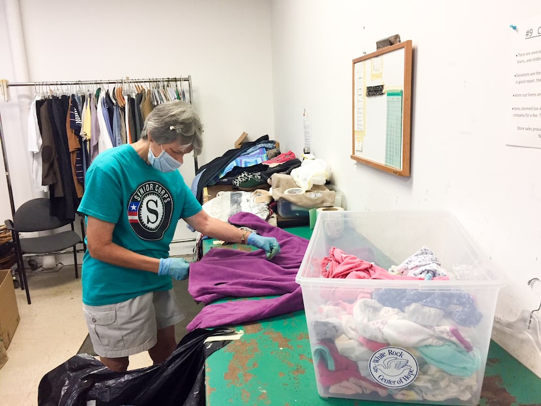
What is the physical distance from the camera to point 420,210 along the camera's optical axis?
4.23 feet

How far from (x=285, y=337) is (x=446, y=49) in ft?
3.04

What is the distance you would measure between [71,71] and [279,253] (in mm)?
3405

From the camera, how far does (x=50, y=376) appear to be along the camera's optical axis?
1250mm

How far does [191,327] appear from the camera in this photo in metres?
1.22

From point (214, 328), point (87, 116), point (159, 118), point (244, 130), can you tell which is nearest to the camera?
point (214, 328)

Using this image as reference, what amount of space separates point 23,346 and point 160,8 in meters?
3.25

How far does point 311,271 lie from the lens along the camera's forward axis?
1025 millimetres

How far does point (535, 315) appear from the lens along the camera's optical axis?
86 cm

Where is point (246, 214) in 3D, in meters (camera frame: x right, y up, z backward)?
(-0.12, -0.06, -2.07)

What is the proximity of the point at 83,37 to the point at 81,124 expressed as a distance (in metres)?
0.98

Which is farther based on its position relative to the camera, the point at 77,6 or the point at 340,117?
the point at 77,6

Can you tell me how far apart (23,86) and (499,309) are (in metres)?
4.25

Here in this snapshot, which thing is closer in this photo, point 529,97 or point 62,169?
point 529,97

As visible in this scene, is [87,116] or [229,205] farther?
[87,116]

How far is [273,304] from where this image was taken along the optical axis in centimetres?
122

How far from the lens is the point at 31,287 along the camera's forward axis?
12.1 ft

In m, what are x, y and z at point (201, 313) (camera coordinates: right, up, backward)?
(-0.22, -0.36, -1.28)

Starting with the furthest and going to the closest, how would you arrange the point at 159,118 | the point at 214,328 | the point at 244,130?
the point at 244,130 > the point at 159,118 > the point at 214,328

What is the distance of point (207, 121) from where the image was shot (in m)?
4.26

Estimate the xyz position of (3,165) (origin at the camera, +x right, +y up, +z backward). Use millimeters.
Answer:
(-2621, 365, -3881)

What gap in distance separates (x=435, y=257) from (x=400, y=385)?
0.42 metres

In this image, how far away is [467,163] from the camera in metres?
1.05
